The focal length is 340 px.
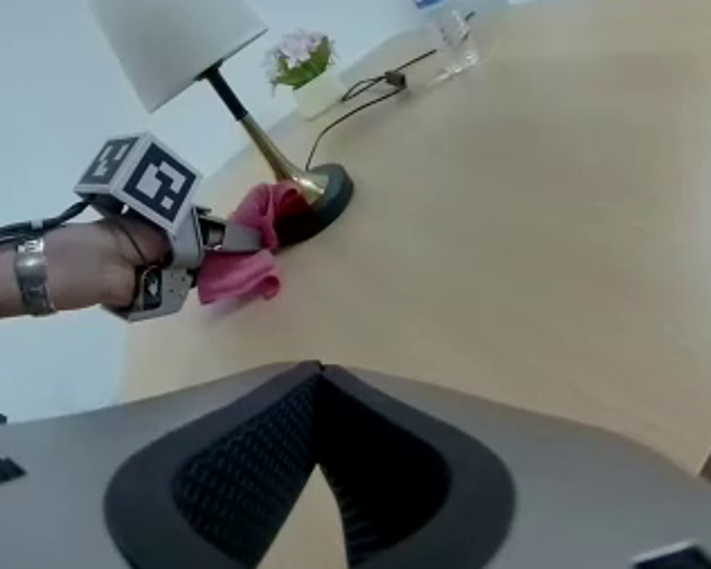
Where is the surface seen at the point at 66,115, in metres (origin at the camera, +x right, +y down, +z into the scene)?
(-0.752, -0.395, 0.619)

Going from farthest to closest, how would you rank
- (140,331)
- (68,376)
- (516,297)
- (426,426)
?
(68,376), (140,331), (516,297), (426,426)

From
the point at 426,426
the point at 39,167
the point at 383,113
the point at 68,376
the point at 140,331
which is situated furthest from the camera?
the point at 68,376

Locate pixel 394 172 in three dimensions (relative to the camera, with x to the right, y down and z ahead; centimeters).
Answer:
(4.9, -13.2, 38.6)

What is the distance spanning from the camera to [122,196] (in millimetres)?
223

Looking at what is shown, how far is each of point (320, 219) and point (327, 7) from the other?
0.875 metres

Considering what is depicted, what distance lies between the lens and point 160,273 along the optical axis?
10.86 inches

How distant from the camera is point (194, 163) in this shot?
2.773 feet

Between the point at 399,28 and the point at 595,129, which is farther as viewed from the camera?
the point at 399,28

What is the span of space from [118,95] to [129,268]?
752 mm

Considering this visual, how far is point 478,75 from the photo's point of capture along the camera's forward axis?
1.432 feet

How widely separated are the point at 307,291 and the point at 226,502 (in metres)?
0.256

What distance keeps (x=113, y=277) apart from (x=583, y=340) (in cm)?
33.4

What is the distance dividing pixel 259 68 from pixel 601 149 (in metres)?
0.903

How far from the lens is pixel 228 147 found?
0.872 meters

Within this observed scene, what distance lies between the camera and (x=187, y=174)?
0.267 meters

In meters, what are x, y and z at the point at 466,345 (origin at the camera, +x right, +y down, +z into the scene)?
(0.069, 0.039, 0.213)

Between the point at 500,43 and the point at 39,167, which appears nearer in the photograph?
the point at 500,43

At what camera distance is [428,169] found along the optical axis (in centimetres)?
35.2

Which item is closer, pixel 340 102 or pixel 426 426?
pixel 426 426

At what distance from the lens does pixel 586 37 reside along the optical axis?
1.139ft

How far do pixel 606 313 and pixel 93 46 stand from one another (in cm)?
108.4

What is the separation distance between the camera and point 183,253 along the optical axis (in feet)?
0.910
